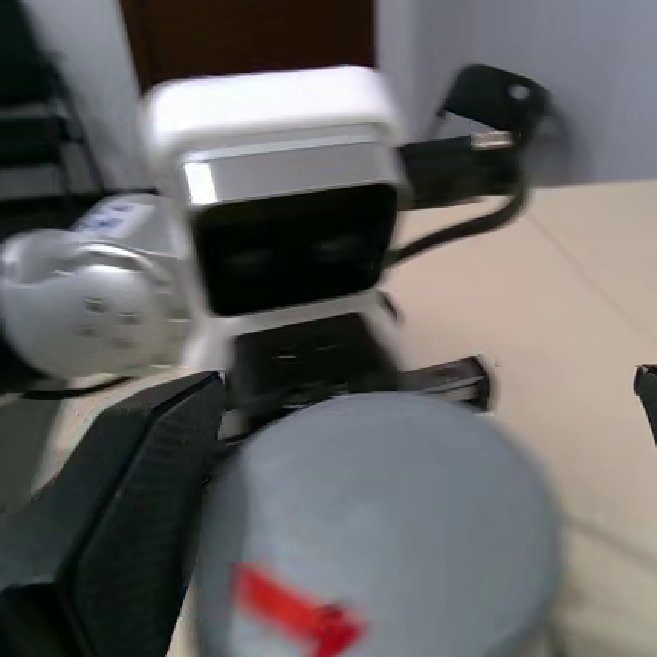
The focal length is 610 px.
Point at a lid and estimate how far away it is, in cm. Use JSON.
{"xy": [376, 579], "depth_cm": 7.3}
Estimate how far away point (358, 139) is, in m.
0.116
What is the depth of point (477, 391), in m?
0.156
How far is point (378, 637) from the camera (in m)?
0.068
